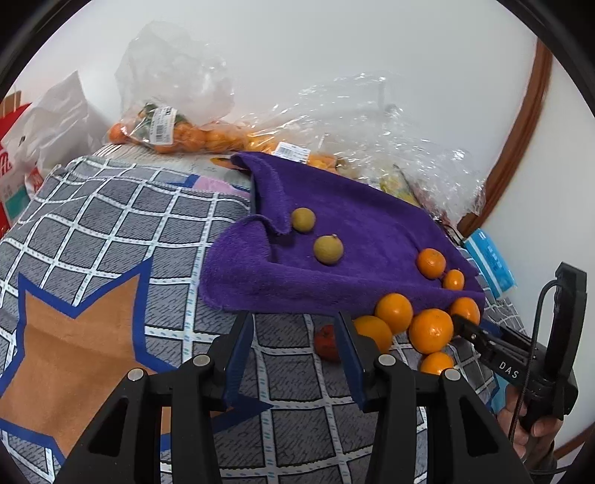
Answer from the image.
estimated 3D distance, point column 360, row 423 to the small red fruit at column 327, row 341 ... 0.061 meters
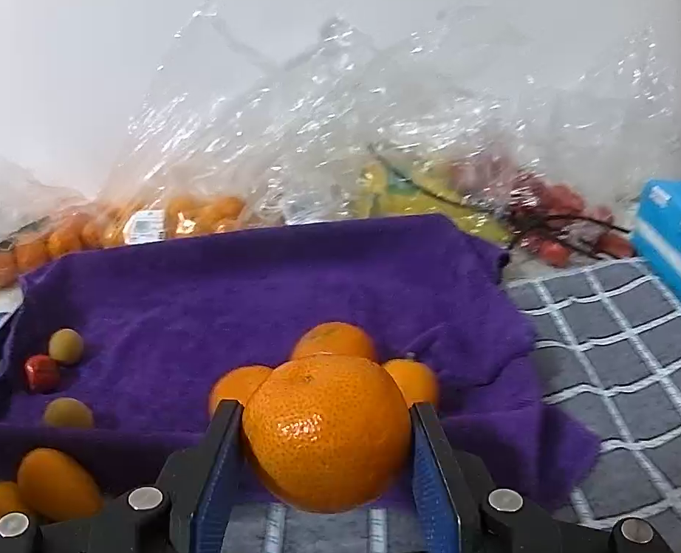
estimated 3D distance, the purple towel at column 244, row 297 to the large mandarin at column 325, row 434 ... 0.234 meters
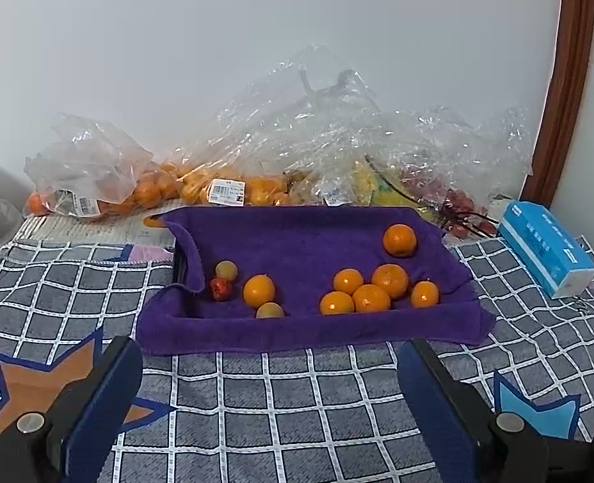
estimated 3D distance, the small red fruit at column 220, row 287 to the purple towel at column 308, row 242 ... 0.158 meters
